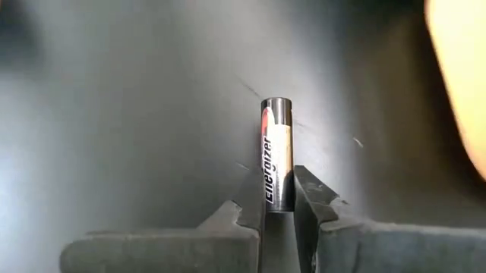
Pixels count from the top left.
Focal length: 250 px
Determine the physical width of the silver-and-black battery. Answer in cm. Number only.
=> 1.4
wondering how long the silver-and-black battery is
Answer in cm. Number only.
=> 5.0
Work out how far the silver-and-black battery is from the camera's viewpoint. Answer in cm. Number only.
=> 10.8
